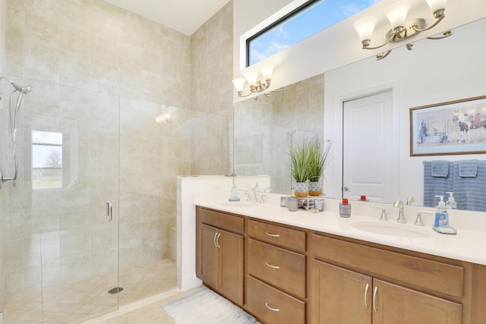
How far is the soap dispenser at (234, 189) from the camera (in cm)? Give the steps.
Edge pixels: (232, 176), (238, 201)
Physical size ≈ 27.8 cm
Apparent size = √((238 − 232)² + (201 − 176)²) = 26 px
Focal length ≈ 230 px
Depth = focal length × physical size ÷ apparent size = 230 × 27.8 ÷ 26 = 245.9 cm
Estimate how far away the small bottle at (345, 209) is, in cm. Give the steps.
Edge pixels: (345, 198), (345, 217)
Physical size ≈ 14.0 cm
Apparent size = 217 − 198 = 19 px
Depth = focal length × physical size ÷ apparent size = 230 × 14.0 ÷ 19 = 169.5 cm
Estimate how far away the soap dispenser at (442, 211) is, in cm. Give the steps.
Edge pixels: (441, 195), (441, 227)
Physical size ≈ 17.2 cm
Apparent size = 227 − 195 = 32 px
Depth = focal length × physical size ÷ apparent size = 230 × 17.2 ÷ 32 = 123.6 cm
